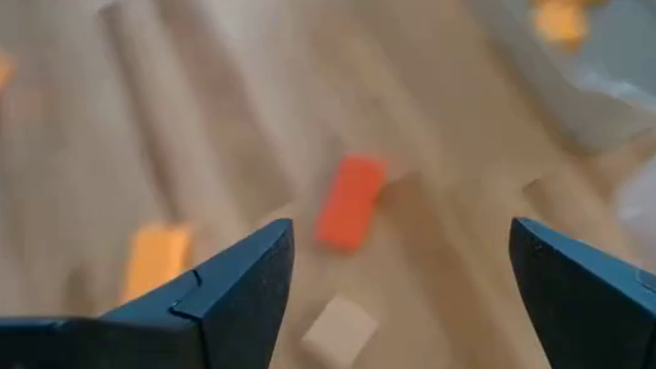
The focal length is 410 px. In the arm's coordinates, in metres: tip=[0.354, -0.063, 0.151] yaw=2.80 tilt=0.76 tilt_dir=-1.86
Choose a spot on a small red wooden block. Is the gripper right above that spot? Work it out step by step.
Small red wooden block: pixel (344, 221)
Spot straight below the gripper: (396, 294)
Error right in the picture ≈ -0.032 m
Error up in the picture ≈ 0.043 m
Picture right, in the arm's axes = (cos(yaw), sin(yaw)) = (cos(2.80), sin(2.80)) = (-0.942, 0.335)
Picture up, in the arm's axes = (-sin(yaw), cos(yaw)) = (-0.335, -0.942)
Move = error right × picture right + error up × picture up = -0.032 × (-0.942, 0.335) + 0.043 × (-0.335, -0.942) = (0.016, -0.051) m
Target = tip + move = (0.354, -0.063) + (0.016, -0.051) = (0.370, -0.114) m
Length of the move = √(0.016² + (-0.051)²) = 0.053 m
Lined up (within 0.02 m)? 0.053 ≥ 0.02, so no
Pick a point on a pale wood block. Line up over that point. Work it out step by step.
Pale wood block: pixel (341, 331)
Spot straight below the gripper: (396, 294)
Error right in the picture ≈ -0.034 m
Error up in the picture ≈ -0.023 m
Picture right, in the arm's axes = (cos(yaw), sin(yaw)) = (cos(2.80), sin(2.80)) = (-0.942, 0.335)
Picture up, in the arm's axes = (-sin(yaw), cos(yaw)) = (-0.335, -0.942)
Move = error right × picture right + error up × picture up = -0.034 × (-0.942, 0.335) + (-0.023) × (-0.335, -0.942) = (0.040, 0.010) m
Target = tip + move = (0.354, -0.063) + (0.040, 0.010) = (0.394, -0.053) m
Length of the move = √(0.040² + 0.010²) = 0.041 m
Lined up already (within 0.02 m)? 0.041 ≥ 0.02, so no
